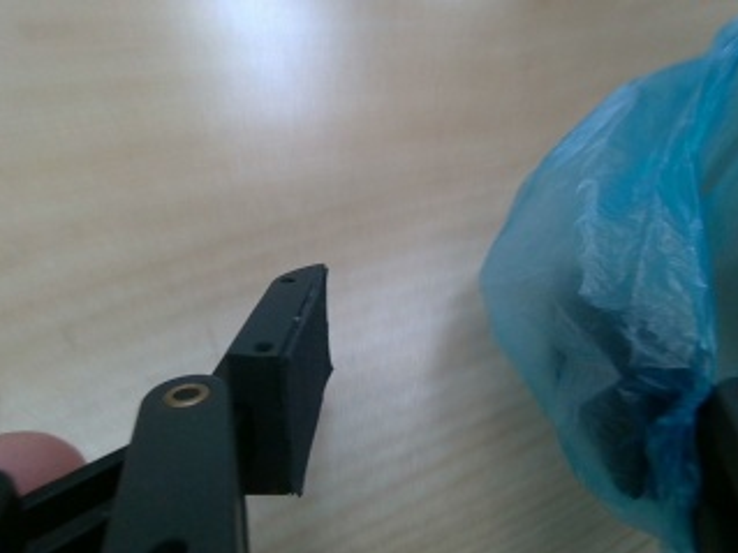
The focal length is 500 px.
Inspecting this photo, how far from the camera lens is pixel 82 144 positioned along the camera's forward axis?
0.16 m

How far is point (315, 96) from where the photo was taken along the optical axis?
0.604 ft

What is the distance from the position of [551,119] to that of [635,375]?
15.1 centimetres

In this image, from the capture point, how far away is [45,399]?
129mm

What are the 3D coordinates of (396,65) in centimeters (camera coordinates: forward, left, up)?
(19.6, -1.1, 8.2)

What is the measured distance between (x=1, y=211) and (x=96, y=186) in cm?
2.5

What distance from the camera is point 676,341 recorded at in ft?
0.22

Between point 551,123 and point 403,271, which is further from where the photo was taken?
point 551,123

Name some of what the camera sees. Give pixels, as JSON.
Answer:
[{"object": "bag film", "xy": [646, 267]}]

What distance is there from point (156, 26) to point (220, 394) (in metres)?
0.17

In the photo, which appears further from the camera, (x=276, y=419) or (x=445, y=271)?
(x=445, y=271)

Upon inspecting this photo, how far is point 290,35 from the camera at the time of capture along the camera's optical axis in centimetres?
19.6

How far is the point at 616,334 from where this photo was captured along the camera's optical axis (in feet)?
0.24

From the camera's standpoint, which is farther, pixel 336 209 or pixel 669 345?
pixel 336 209

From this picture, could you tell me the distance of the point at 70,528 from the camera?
6.7 cm

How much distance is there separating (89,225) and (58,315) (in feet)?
0.09

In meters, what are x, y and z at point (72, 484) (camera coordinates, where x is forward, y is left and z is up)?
(0.069, 0.039, -0.028)

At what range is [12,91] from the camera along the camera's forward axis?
0.551ft
